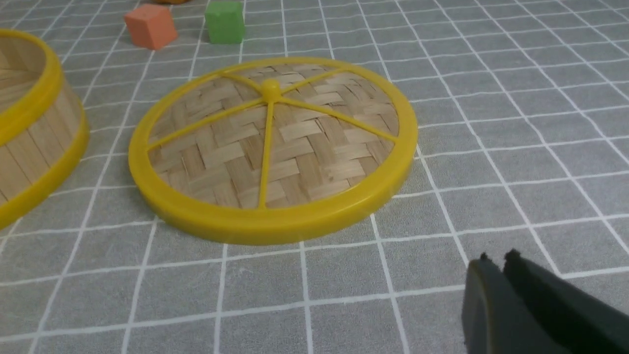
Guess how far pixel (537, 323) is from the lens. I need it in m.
0.095 metres
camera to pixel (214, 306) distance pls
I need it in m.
0.259 metres
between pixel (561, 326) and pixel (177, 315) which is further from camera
pixel (177, 315)
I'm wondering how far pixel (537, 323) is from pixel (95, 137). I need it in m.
0.384 metres
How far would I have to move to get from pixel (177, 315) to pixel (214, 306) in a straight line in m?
0.021 metres
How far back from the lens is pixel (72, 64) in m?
0.493 metres
